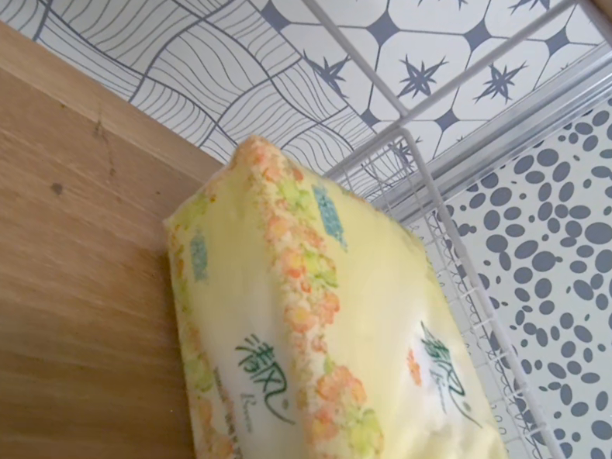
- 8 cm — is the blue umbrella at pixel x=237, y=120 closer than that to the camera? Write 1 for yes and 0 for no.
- I can't see the blue umbrella here.
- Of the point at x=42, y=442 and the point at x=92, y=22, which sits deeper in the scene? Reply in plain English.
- That would be the point at x=92, y=22.
